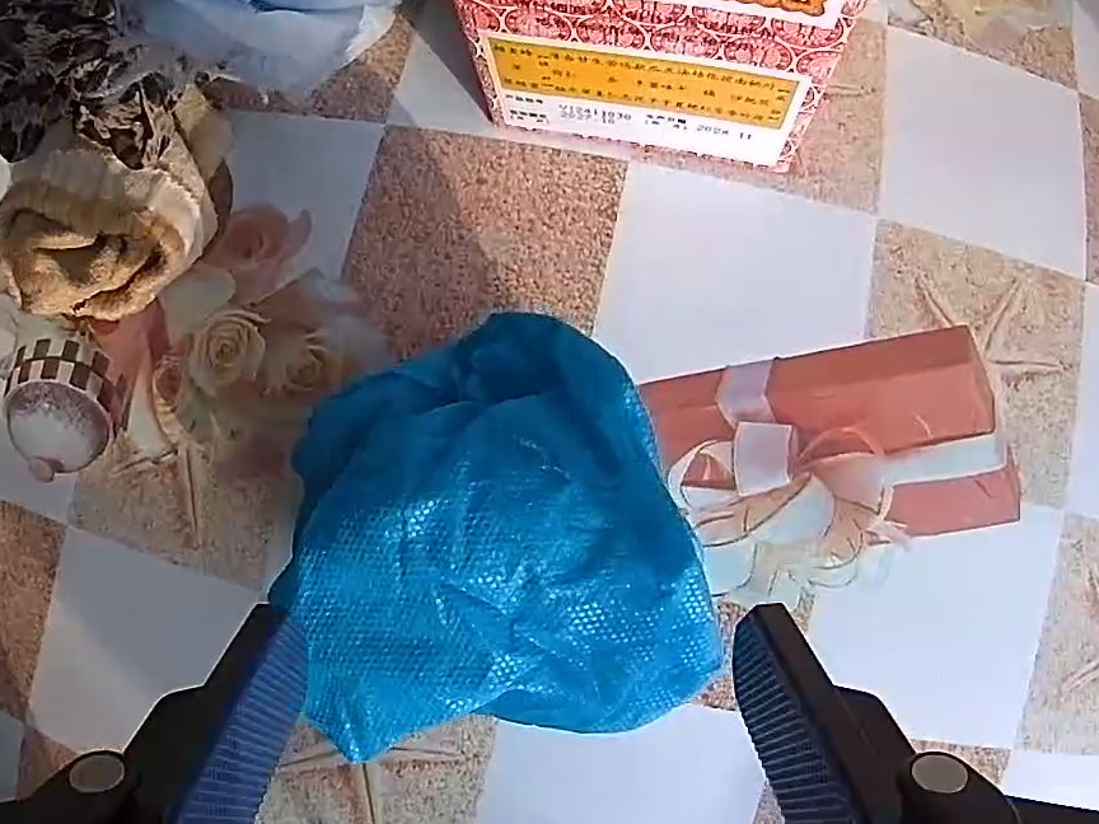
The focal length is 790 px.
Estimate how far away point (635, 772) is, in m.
0.172
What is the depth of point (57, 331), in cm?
20.5
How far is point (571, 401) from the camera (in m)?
0.144
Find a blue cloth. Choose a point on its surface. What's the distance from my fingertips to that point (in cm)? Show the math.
Where the fingertips would meet: at (525, 630), depth ≈ 12.9 cm
Blue cloth: at (494, 551), depth ≈ 13.6 cm
Ahead = object depth - fingertip depth = 13.6 - 12.9 = 0.7 cm
Right of the fingertips ≈ -0.5 cm
Down from the fingertips ≈ -1.2 cm
Straight-line distance = √(ahead² + right² + down²) = √(0.7² + (-0.5)² + (-1.2)²) = 1.5 cm
